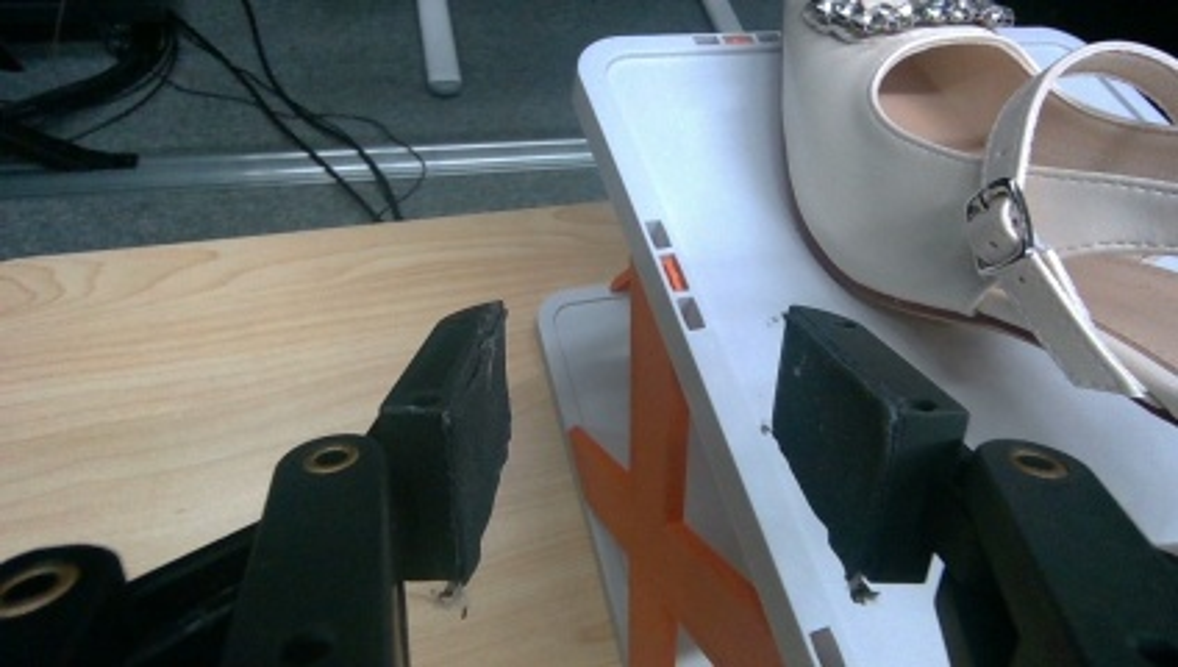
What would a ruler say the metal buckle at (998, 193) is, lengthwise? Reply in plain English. The longest visible dimension of the metal buckle at (998, 193) is 0.016m.
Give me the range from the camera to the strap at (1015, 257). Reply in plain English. From the lens, the strap at (1015, 257) is about 0.113m away.
